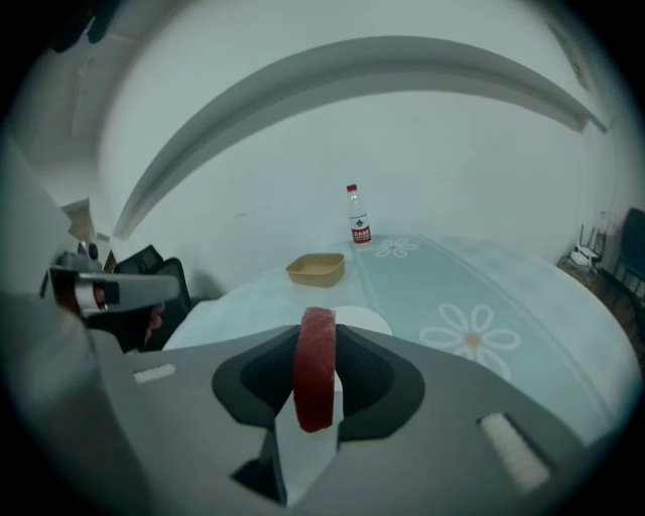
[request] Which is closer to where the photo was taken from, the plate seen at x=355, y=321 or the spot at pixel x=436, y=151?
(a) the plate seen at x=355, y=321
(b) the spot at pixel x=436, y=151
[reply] (a) the plate seen at x=355, y=321
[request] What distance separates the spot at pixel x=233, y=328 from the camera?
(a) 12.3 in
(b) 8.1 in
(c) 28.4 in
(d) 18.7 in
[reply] (a) 12.3 in
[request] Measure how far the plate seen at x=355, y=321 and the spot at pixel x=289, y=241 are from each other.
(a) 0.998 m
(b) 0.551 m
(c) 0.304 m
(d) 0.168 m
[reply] (b) 0.551 m
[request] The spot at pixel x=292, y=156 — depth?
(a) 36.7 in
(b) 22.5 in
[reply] (b) 22.5 in
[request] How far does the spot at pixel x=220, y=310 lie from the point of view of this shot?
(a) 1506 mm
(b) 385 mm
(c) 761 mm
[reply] (b) 385 mm
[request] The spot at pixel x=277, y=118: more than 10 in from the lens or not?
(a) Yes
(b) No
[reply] (a) Yes
